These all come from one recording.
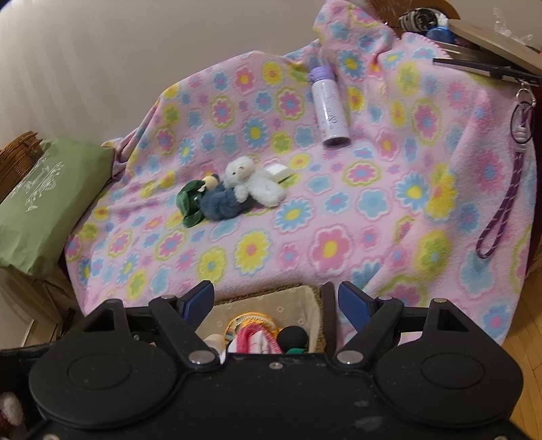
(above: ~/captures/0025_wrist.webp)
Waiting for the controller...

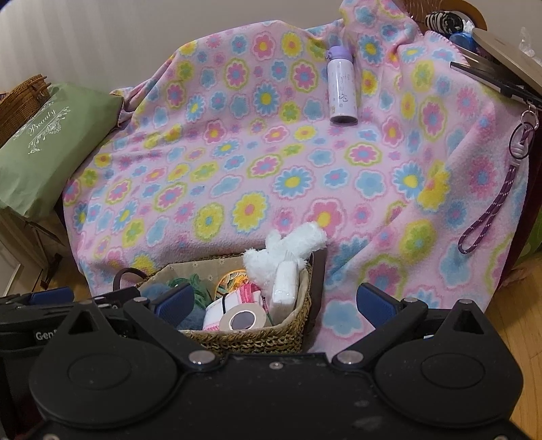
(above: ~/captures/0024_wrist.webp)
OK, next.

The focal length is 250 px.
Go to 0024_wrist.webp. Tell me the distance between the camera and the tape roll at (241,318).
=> 0.223 meters
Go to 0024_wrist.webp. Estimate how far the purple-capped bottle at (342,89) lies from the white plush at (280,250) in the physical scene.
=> 0.388 meters
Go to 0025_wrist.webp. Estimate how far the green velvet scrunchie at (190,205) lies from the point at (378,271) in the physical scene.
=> 0.347 meters
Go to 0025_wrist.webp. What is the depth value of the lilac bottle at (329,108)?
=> 0.494 meters
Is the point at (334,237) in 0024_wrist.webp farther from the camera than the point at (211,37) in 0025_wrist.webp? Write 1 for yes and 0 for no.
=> 0
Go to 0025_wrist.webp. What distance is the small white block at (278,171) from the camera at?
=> 0.477 meters
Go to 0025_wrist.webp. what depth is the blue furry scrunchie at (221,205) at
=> 0.429 meters
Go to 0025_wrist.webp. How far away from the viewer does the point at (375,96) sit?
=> 0.430 meters
